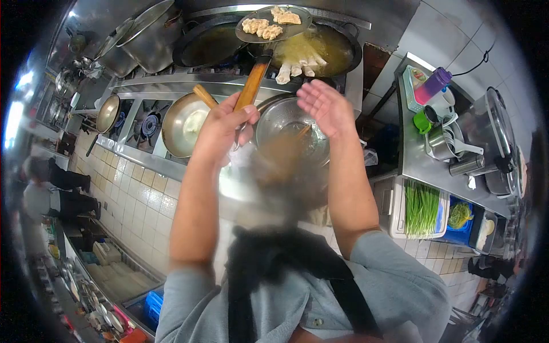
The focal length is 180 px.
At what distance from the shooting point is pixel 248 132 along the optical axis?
281 millimetres

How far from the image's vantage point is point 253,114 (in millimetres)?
275

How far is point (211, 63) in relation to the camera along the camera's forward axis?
2.060 ft

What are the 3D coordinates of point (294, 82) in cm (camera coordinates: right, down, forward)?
(6.9, -31.5, 56.4)

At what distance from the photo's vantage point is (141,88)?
745mm

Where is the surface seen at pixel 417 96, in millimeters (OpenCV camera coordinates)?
(697, -369, 584)

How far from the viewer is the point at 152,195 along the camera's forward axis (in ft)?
4.875

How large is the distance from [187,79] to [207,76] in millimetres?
114

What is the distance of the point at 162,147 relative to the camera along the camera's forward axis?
716 mm

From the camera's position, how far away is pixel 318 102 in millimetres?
391

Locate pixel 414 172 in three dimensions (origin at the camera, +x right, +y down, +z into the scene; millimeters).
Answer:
(589, 1, 572)

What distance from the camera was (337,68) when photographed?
503 mm

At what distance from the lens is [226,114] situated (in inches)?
10.32

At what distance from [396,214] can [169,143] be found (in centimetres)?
110.9

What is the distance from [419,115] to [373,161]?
351mm

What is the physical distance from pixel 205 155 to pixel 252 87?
0.154 metres
